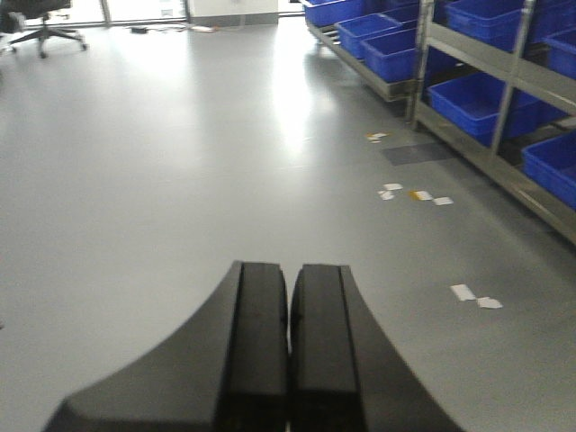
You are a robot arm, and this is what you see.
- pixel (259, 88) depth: 298.5cm
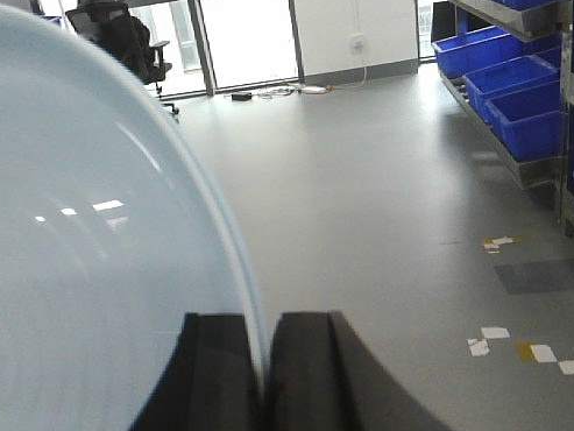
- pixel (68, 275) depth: 15.9cm
